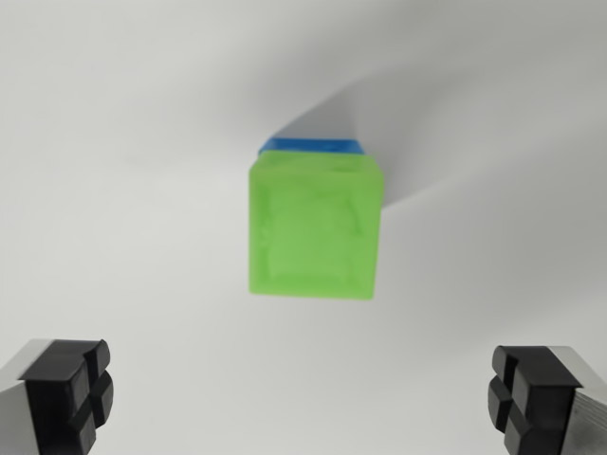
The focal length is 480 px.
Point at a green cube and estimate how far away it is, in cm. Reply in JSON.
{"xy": [315, 204], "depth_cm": 19.4}
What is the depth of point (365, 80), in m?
0.280
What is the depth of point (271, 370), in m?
0.342
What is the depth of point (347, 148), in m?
0.276
